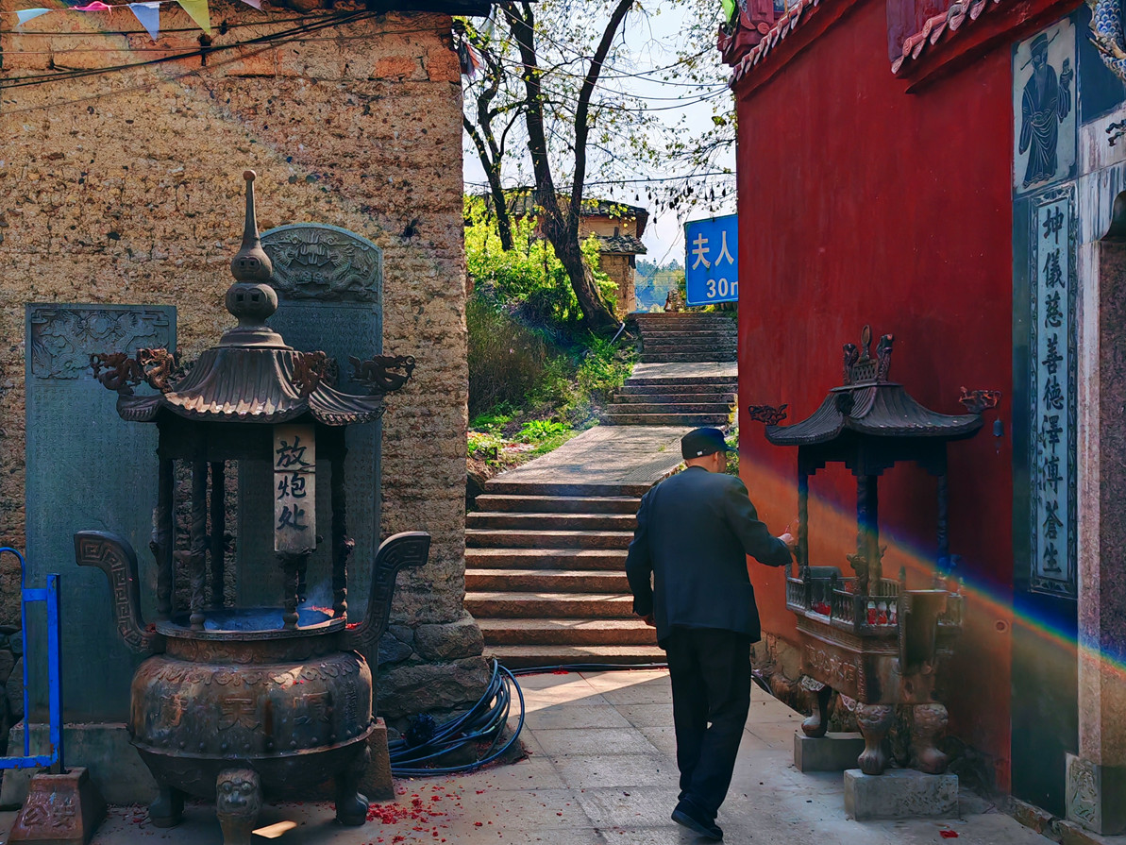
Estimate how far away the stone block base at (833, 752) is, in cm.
525.0
